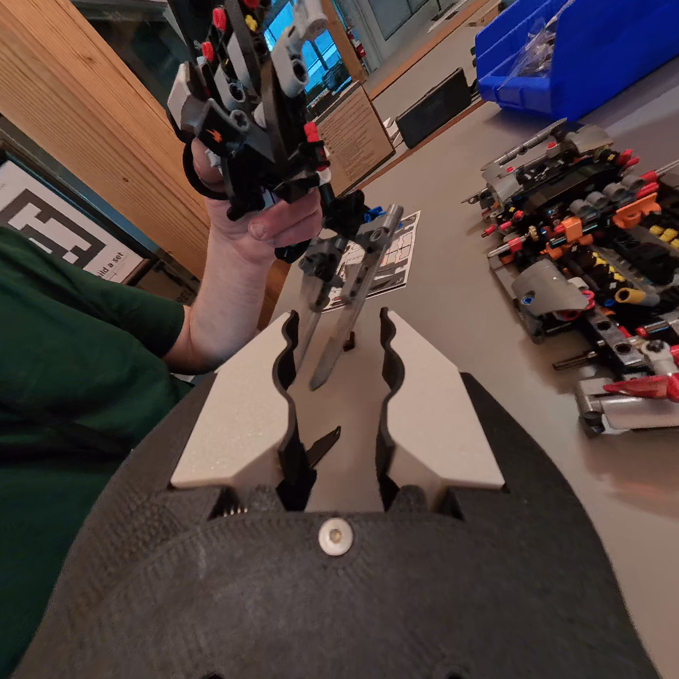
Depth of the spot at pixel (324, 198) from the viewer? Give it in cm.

14.9

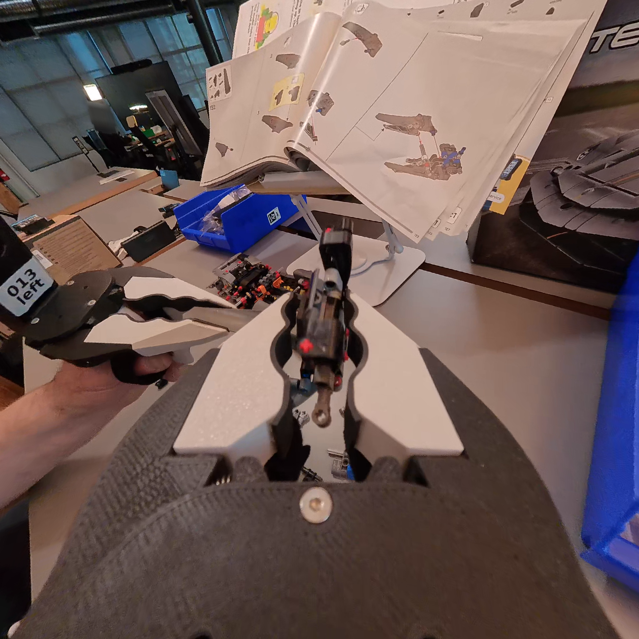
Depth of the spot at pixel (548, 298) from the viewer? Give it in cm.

34.3

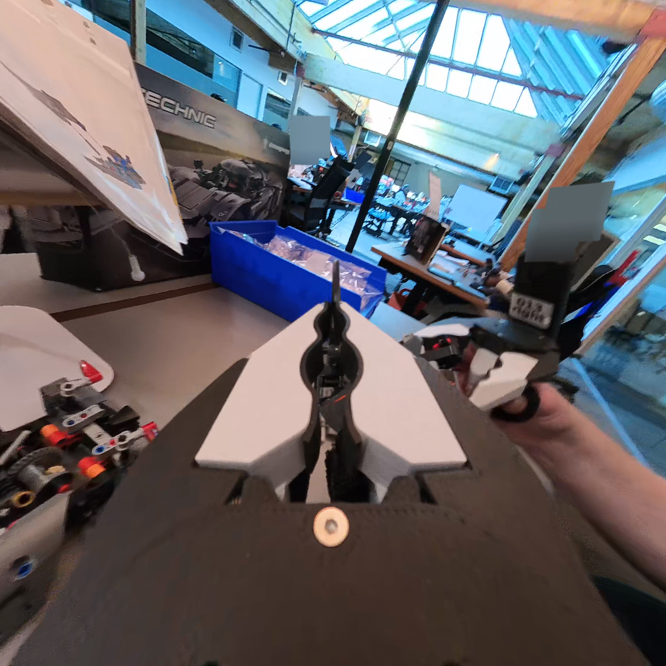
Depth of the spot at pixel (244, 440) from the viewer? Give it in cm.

6.8

